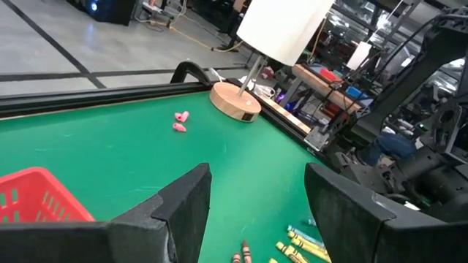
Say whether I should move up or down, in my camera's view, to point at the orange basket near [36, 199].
Needs to go down.
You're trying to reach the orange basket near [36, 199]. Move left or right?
Pretty sure it's left.
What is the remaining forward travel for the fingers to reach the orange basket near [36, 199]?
Approx. 7.2 cm.
